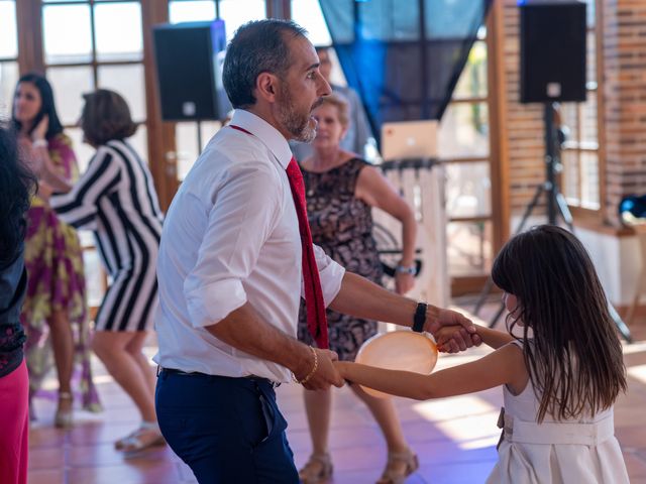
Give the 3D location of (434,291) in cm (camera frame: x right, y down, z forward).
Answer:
(67, 30, 622)

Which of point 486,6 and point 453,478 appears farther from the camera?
point 486,6

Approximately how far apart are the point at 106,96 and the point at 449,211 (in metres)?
3.92

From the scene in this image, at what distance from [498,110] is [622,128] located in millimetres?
1124

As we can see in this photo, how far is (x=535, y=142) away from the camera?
862 cm

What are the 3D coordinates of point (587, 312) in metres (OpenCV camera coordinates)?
(0.53, 0.14, 2.06)

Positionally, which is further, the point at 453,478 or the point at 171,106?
the point at 171,106

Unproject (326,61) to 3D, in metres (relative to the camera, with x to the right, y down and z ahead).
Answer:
(0.02, -0.93, 5.33)

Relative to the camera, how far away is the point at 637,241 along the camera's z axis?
668 centimetres

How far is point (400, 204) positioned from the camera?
3.91 meters

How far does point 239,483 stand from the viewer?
76.9 inches

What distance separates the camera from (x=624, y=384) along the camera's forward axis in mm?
2137

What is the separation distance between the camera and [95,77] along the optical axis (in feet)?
24.2

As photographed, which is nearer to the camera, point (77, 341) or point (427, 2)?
point (77, 341)

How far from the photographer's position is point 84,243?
24.8 ft

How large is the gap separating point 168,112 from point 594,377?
15.9 ft

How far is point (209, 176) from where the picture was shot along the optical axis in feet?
6.11

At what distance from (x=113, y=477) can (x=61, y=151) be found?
5.31 feet

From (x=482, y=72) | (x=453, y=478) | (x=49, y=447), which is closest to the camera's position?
(x=453, y=478)

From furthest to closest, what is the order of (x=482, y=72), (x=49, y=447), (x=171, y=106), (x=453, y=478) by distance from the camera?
(x=482, y=72), (x=171, y=106), (x=49, y=447), (x=453, y=478)

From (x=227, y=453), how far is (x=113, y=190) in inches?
97.2

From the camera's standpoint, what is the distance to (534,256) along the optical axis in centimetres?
208

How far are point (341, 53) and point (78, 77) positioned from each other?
1.94 m
